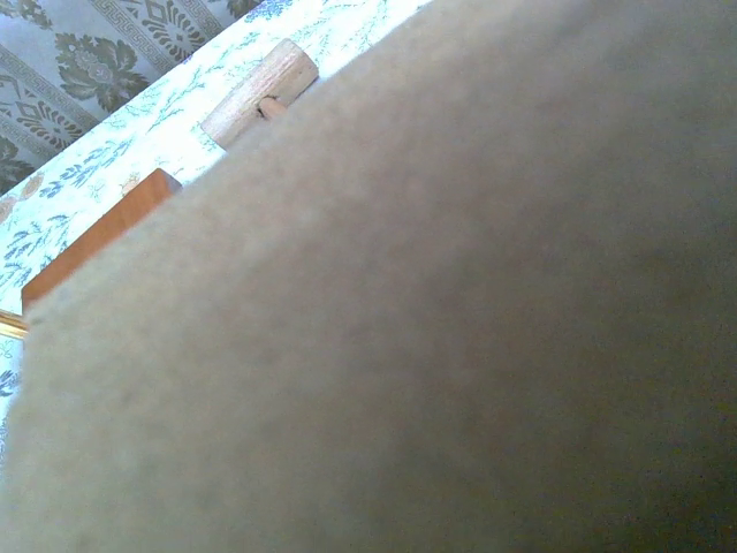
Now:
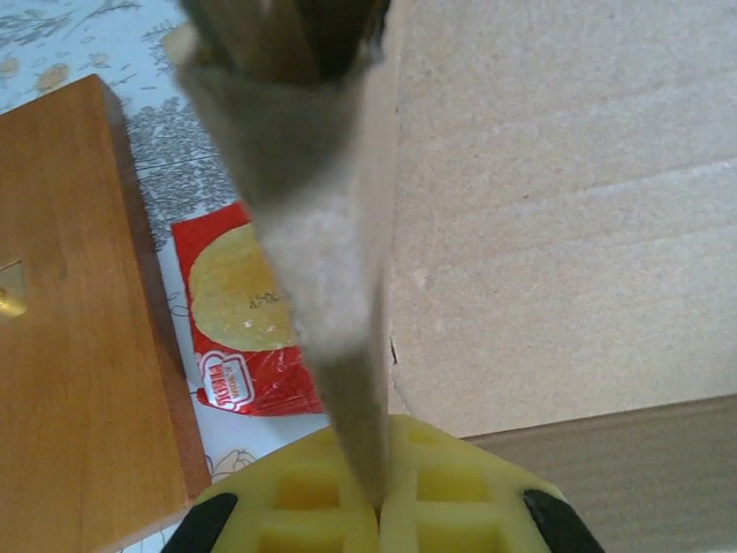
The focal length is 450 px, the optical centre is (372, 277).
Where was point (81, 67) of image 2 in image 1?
[149, 169]
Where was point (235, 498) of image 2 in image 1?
on the gripper
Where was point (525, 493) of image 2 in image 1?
on the gripper
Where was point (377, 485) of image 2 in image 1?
on the gripper
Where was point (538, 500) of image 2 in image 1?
on the gripper
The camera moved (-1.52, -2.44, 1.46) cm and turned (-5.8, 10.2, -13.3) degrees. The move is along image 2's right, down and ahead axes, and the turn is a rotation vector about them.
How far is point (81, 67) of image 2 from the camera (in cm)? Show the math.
Match in image 1: (149, 169)
Lens distortion: small
Without the rotation = (149, 169) rotated by (5.8, -10.2, 13.3) degrees = (71, 38)
Shift in y = 38 - 67 = -29 px
Pixels from centre = 38 - 277 = -239 px
Depth = (focal length · move down - pixels from centre · move ahead) / shift = (450 · (-2.44) - (-239) · 1.46) / (-29) = (-1098 - (-348.94)) / (-29) = -749.06 / (-29) = 25.8 cm
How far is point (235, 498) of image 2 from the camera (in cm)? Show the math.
Match in image 1: it moves with the camera, so can't triangulate
Depth ≈ 6.3 cm
